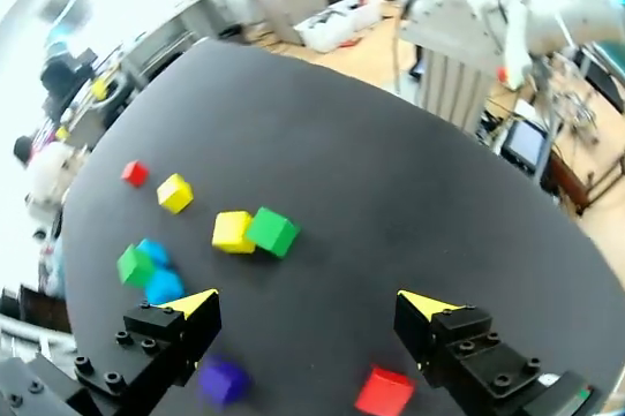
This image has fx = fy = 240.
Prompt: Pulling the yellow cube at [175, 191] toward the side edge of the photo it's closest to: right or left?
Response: left

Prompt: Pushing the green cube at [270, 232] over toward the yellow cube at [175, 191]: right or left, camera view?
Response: left

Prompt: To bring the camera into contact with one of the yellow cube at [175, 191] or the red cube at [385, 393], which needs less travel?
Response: the red cube

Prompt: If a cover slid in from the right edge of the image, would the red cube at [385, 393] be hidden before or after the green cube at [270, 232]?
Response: before

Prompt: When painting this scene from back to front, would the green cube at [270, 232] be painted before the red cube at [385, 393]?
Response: yes

